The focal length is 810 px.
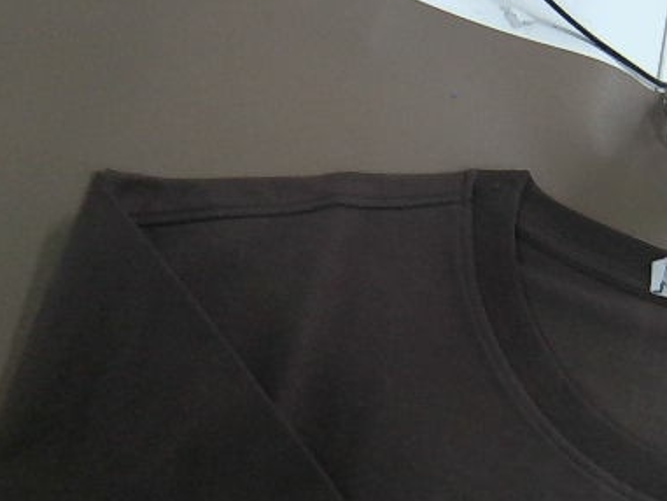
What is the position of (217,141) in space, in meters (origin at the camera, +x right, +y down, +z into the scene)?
(-0.040, -0.038, 0.297)

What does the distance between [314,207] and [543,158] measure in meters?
0.095

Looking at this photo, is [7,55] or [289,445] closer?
[289,445]

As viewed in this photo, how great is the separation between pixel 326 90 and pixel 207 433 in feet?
0.454

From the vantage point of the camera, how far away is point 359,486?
247 mm

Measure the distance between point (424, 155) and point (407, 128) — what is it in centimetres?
1.3

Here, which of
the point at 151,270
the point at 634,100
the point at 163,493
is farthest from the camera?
the point at 634,100

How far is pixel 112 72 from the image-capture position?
0.993 feet

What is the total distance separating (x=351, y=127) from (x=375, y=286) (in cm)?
6.5

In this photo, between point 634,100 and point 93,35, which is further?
point 634,100

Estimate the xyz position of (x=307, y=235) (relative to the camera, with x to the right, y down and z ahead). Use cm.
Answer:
(-0.9, -0.5, 28.5)

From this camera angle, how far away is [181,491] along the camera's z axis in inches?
9.41

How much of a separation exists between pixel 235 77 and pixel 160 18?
36 mm

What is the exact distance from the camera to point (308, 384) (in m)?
0.261

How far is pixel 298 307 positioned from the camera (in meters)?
0.272

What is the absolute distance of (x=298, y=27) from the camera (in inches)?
12.85

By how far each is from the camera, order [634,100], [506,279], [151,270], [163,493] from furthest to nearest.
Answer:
[634,100] > [506,279] > [151,270] > [163,493]

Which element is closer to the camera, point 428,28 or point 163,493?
point 163,493

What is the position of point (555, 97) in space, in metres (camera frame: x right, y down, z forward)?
(0.091, -0.063, 0.331)

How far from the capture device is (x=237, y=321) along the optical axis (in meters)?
0.267

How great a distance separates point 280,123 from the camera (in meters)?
0.305

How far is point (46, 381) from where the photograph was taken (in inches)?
9.80

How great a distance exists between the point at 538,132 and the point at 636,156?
0.138 feet
